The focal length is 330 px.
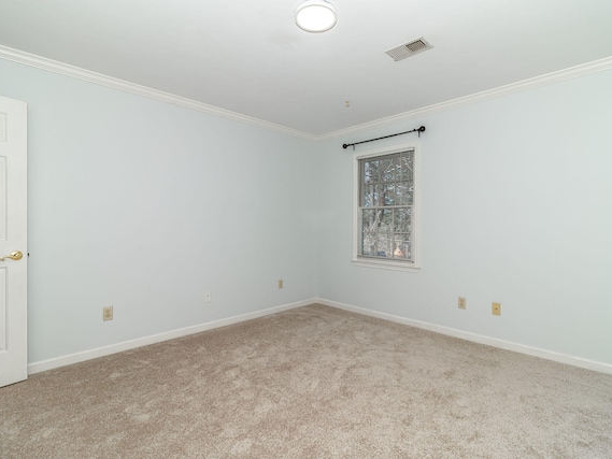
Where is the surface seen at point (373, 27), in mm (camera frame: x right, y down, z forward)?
(455, -1351, 2190)

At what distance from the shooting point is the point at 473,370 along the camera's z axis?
2624 mm

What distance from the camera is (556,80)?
2783mm

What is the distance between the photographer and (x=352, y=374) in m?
2.56

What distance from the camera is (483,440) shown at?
1.77m

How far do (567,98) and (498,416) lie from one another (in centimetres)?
262

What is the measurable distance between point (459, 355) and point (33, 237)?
12.1ft

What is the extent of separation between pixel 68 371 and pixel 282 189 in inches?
115

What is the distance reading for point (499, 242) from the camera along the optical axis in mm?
3156

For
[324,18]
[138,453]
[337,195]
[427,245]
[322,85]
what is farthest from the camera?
[337,195]

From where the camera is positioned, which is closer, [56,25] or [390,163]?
[56,25]

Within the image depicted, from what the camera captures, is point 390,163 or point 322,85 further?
point 390,163

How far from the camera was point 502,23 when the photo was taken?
2.13m

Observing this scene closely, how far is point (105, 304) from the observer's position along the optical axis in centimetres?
302

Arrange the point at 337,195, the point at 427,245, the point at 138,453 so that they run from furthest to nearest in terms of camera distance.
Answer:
the point at 337,195
the point at 427,245
the point at 138,453

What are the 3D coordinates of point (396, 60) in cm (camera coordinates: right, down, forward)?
(73, -135, 262)

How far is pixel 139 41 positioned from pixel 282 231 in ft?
8.71

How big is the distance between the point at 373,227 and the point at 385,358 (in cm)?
185

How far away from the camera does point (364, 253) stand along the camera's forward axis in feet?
14.5

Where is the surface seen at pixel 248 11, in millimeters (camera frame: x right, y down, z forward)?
(-351, -1353, 2051)

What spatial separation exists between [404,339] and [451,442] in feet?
5.23

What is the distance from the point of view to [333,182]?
15.4ft
